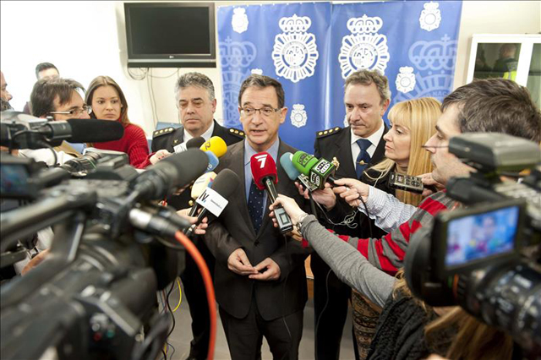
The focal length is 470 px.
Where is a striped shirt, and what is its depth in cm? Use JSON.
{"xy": [400, 235], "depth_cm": 118.3}
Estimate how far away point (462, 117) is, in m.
1.083
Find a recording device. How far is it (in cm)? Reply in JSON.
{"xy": [487, 240], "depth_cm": 72.6}
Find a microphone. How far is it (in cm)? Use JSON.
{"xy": [267, 183], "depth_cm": 144.6}
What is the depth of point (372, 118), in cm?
201.7
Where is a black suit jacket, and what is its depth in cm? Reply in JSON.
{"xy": [255, 249], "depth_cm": 156.5}
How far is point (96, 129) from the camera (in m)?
1.142
